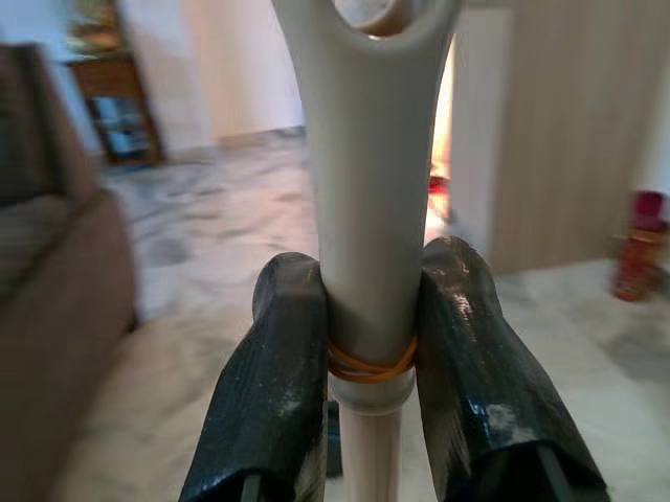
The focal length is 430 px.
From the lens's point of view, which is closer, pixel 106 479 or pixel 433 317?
pixel 433 317

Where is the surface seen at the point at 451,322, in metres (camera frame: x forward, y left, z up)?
(0.070, -0.018, -0.012)

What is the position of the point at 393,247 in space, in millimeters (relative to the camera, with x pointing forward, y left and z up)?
(75, -10, 0)

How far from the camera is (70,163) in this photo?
39.08 inches

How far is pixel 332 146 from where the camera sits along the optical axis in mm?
67

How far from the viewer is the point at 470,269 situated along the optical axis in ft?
0.275

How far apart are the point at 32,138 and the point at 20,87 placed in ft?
0.354

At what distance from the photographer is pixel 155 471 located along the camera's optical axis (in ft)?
2.957

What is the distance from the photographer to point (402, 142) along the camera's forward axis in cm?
6.5

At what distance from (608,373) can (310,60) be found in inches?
45.35

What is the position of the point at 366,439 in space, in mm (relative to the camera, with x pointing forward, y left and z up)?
(112, -8, -50)

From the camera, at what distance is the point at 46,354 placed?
0.839 metres

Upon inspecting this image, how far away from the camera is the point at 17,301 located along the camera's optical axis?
0.808 metres

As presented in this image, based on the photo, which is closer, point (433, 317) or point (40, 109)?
point (433, 317)

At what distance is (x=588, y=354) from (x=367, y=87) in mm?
1175

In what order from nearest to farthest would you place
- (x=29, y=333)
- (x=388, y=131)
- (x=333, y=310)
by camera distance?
(x=388, y=131), (x=333, y=310), (x=29, y=333)

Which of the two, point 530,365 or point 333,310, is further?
point 333,310

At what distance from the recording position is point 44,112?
37.32 inches

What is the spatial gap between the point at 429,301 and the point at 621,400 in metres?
1.079

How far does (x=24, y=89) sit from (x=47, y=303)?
46.4 cm

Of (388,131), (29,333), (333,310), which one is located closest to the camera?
(388,131)

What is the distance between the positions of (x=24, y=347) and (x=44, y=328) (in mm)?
46

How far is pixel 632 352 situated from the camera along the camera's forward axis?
40.10 inches
